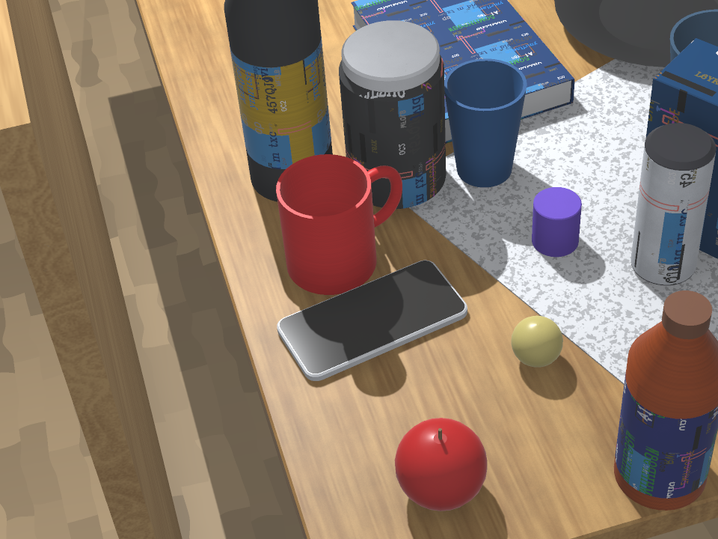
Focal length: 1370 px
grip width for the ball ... 3.9 centimetres
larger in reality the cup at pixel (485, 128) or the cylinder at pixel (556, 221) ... The cup
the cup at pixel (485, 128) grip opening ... 6.0 centimetres
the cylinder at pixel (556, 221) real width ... 3.8 centimetres
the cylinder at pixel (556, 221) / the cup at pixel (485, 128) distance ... 10.2 centimetres
